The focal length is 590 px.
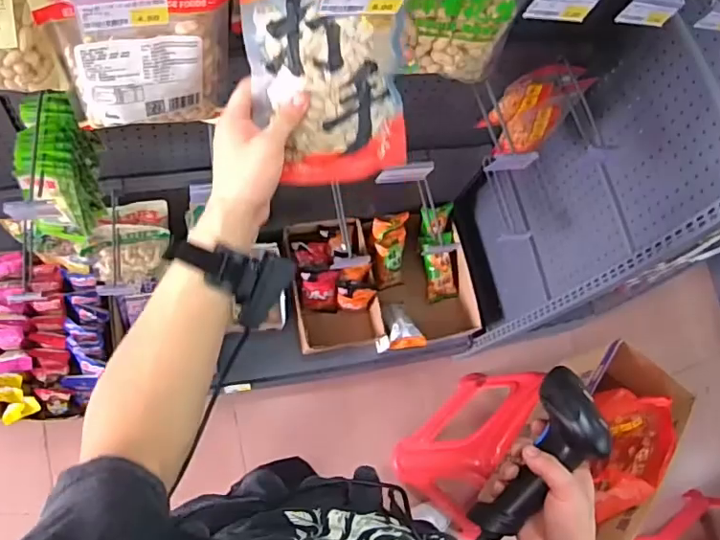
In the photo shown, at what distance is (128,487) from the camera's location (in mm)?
358

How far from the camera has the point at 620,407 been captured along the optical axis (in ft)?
3.143

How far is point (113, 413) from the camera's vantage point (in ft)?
1.360

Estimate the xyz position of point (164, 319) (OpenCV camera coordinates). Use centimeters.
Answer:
(-14.7, 4.0, 43.0)

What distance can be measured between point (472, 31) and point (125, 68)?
0.375 m

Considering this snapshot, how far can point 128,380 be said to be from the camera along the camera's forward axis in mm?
421

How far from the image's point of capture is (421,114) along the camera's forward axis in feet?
3.162

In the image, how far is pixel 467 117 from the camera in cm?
99.6

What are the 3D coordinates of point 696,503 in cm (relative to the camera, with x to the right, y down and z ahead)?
(111.0, 82.3, 162.7)

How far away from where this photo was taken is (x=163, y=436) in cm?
42.6

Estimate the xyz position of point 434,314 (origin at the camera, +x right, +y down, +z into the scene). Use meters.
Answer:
(0.194, 0.118, 1.526)

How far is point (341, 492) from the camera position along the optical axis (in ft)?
1.945

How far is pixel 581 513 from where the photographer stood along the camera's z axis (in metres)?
0.450
